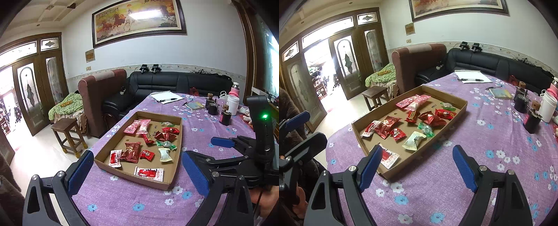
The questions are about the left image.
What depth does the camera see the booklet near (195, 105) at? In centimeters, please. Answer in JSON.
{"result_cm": 57.9}
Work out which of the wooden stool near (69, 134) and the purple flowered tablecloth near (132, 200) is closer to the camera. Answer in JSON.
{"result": "purple flowered tablecloth"}
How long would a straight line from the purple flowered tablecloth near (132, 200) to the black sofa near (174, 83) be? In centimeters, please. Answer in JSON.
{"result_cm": 156.6}
